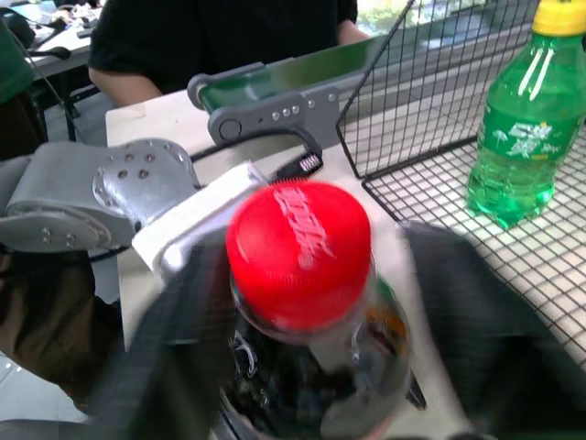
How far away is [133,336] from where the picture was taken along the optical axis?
6.6 centimetres

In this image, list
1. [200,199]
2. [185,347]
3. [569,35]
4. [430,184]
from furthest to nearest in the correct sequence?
1. [430,184]
2. [569,35]
3. [200,199]
4. [185,347]

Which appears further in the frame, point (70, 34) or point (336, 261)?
point (70, 34)

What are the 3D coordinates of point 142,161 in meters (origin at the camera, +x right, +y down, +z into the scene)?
(-0.080, -0.031, 0.198)

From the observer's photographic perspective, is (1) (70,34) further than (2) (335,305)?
Yes

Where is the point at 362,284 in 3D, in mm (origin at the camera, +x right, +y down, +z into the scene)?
(14, 12, 67)

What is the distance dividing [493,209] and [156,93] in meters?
0.622

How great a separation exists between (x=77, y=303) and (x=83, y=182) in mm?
653

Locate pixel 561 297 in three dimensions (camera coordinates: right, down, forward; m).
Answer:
(0.184, 0.053, 0.240)

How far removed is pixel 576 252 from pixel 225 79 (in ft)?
1.205

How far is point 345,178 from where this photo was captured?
359 mm

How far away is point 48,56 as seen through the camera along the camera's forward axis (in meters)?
0.932

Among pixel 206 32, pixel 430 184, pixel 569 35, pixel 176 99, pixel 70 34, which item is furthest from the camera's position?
pixel 70 34

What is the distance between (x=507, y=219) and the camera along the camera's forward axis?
284 mm

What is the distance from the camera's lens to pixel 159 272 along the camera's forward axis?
0.417 ft

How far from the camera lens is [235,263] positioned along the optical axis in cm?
6.9

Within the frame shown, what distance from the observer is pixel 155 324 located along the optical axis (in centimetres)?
6.7

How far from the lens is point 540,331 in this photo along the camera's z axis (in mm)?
63

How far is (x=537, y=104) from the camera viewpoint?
22.4 centimetres

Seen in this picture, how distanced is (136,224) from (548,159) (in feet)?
0.867

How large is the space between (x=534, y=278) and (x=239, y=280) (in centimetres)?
26.3

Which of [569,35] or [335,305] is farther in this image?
[569,35]

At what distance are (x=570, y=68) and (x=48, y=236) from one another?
32.0 cm
